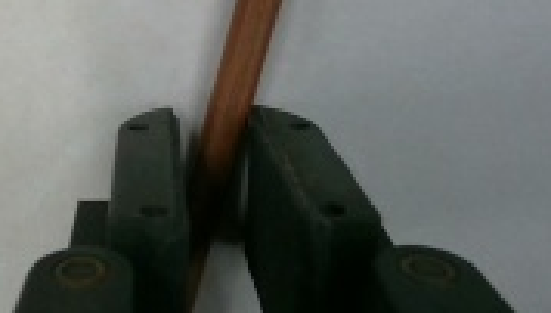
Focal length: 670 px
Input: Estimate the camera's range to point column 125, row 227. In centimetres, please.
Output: About 6.9 cm
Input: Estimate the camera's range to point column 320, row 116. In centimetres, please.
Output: About 11.0 cm
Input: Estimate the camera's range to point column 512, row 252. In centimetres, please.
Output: About 11.9 cm
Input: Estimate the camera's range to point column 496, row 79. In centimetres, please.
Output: About 11.4 cm
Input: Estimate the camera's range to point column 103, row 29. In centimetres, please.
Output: About 10.3 cm
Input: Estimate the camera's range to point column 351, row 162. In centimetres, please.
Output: About 11.2 cm
